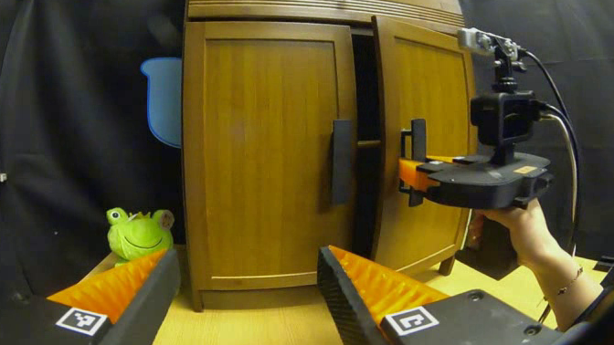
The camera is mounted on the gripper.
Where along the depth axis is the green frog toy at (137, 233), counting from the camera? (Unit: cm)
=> 51.3 cm
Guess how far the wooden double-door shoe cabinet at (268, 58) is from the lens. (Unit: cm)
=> 42.2 cm
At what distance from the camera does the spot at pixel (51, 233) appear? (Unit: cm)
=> 69.0 cm
